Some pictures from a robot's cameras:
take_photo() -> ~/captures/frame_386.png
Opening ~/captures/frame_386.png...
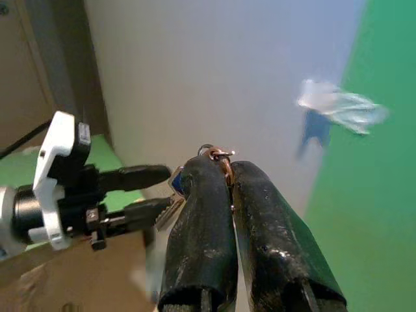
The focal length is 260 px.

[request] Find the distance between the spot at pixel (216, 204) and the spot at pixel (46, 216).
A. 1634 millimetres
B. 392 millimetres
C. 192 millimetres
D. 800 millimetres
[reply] C. 192 millimetres
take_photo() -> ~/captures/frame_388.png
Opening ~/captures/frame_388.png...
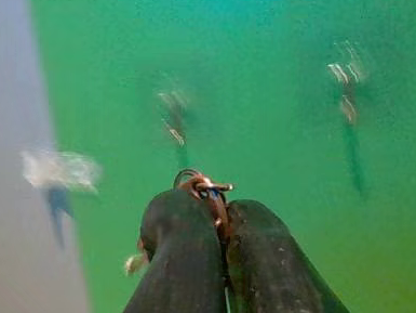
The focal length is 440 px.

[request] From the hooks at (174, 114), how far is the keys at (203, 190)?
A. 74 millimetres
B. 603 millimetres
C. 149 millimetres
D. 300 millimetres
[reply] C. 149 millimetres
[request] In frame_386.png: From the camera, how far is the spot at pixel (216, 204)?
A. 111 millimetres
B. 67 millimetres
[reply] B. 67 millimetres
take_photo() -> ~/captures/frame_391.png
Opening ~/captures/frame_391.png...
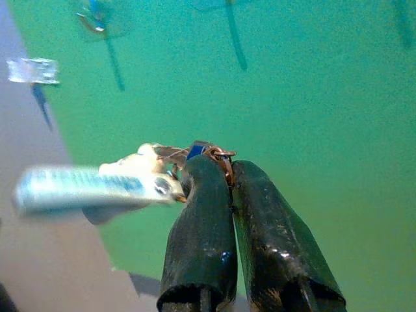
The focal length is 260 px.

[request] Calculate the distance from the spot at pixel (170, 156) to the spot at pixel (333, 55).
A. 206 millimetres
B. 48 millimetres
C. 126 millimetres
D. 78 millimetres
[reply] C. 126 millimetres
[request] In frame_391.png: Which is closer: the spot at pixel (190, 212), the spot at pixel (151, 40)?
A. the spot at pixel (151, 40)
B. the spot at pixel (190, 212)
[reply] B. the spot at pixel (190, 212)
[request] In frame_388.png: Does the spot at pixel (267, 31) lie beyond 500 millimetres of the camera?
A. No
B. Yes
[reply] A. No
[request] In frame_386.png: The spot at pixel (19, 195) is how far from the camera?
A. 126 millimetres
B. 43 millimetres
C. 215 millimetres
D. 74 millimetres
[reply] C. 215 millimetres
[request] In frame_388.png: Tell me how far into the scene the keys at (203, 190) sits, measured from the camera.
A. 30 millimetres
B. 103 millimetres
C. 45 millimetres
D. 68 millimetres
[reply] B. 103 millimetres
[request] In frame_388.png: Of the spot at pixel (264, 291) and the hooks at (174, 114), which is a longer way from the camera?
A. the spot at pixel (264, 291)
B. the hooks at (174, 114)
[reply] B. the hooks at (174, 114)
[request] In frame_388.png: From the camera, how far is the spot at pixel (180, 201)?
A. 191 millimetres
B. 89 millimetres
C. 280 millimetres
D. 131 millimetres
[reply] B. 89 millimetres
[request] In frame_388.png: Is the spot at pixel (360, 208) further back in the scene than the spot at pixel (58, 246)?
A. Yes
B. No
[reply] B. No
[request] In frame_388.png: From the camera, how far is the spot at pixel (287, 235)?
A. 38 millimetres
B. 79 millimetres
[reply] B. 79 millimetres
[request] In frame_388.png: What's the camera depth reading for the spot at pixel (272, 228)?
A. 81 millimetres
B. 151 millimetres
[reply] A. 81 millimetres
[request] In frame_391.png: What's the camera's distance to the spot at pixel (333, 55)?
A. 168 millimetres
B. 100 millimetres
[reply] A. 168 millimetres
